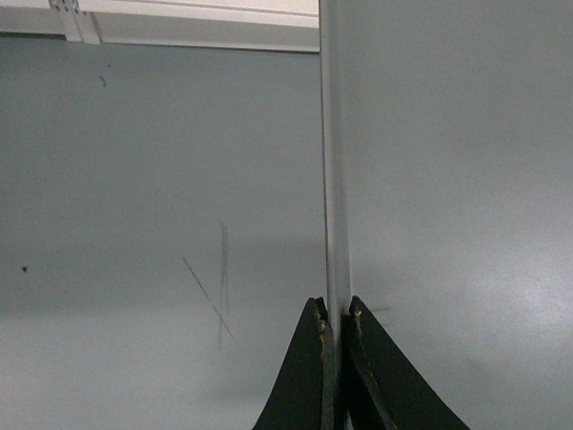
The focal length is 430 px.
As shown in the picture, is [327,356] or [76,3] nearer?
[327,356]

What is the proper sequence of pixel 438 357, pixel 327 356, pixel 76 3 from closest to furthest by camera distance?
1. pixel 327 356
2. pixel 438 357
3. pixel 76 3

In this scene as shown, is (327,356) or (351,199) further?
(351,199)

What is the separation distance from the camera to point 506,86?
0.126 m

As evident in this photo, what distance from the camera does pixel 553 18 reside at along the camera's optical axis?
134mm

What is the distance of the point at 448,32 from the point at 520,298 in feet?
0.265

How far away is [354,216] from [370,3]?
6.9cm

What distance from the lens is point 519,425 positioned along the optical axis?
0.103 meters

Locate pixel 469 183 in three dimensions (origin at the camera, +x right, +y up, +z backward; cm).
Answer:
(5.1, 0.9, -11.8)

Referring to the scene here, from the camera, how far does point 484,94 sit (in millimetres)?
124

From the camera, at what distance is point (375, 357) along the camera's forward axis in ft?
0.253

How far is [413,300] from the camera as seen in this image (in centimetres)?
10.6

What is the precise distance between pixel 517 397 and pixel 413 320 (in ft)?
0.109

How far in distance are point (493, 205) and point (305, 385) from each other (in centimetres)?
7.9

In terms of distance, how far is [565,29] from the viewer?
134mm

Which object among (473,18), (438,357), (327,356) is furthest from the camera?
(473,18)

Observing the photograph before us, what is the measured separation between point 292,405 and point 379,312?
4.3 cm

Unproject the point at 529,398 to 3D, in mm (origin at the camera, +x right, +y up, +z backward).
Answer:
(62, -47, -106)

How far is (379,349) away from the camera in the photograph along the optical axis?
3.10 inches

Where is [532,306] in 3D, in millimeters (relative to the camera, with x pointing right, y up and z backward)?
(66, -25, -112)

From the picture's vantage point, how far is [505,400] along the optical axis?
10.5 cm

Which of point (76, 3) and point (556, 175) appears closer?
point (556, 175)

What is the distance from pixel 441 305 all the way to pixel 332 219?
35 mm
